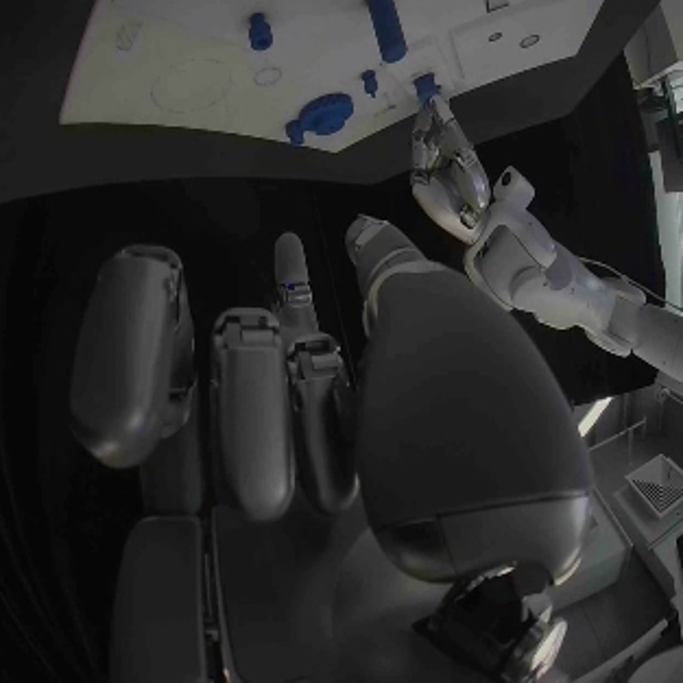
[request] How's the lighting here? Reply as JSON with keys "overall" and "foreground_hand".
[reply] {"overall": "dim", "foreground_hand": "dark"}
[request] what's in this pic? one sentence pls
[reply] A robotic hand seen up close, with a second, white robot arm touching a blue part on a pale board with other blue pieces on it.
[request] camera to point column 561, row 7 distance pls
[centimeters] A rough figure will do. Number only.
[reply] 14
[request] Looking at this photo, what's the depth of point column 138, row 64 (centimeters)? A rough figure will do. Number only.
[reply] 13
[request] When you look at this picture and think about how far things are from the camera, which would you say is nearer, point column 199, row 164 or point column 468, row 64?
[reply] point column 468, row 64
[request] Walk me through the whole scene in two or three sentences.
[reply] A dark robotic hand fills the foreground, seen close up from the wrist camera. Beyond it, a white robot arm with its own hand reaches to a small blue part on a light-coloured board that holds several other blue parts. The area around the board is mostly black, with some lab-like equipment at the right edge.
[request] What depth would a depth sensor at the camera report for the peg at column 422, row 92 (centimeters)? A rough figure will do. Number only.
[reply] 26
